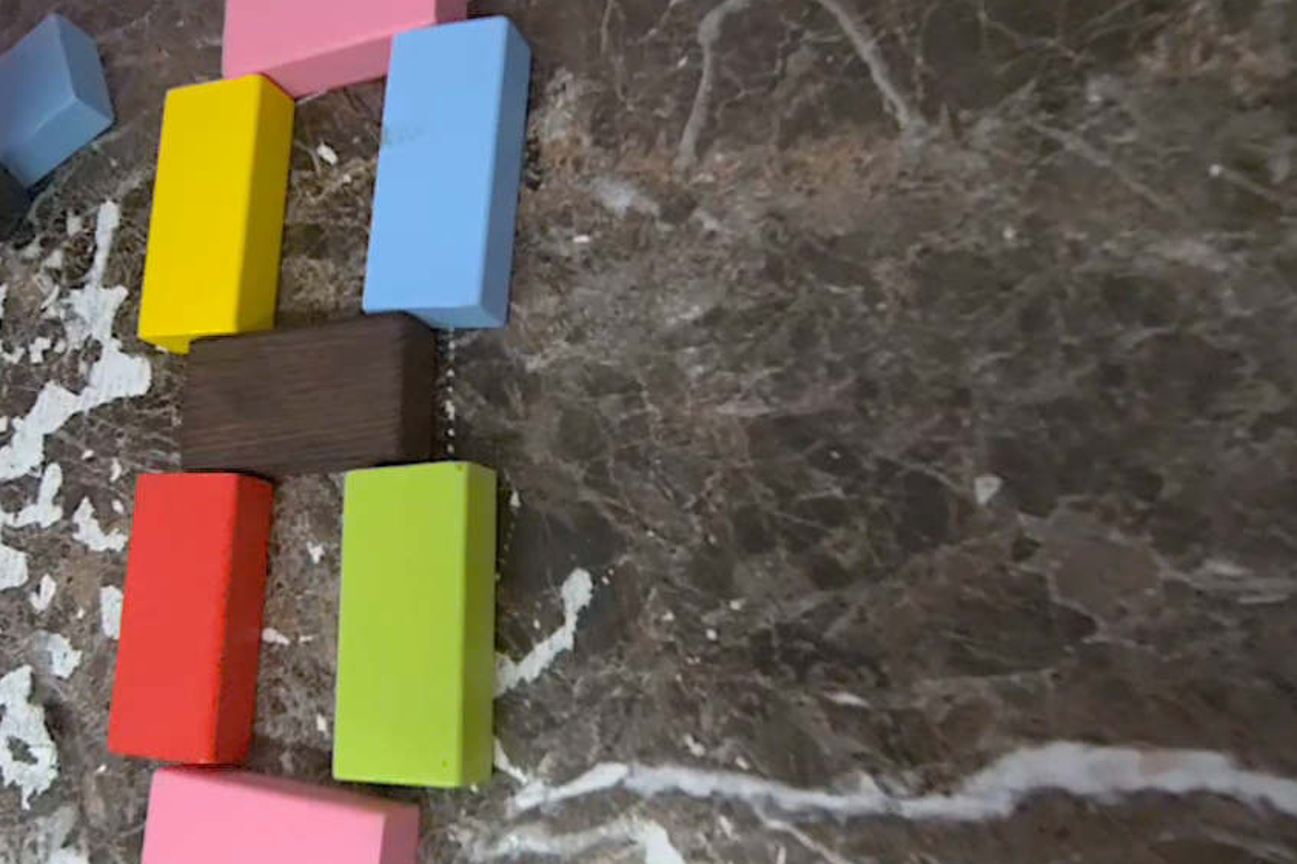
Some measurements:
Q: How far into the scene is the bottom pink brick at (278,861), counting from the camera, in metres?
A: Around 0.214 metres.
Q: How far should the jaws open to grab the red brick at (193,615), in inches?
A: Around 1.3 inches.
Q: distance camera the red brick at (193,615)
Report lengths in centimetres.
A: Around 23.3 centimetres.
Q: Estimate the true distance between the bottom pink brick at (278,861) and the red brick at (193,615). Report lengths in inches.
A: Around 2.1 inches.
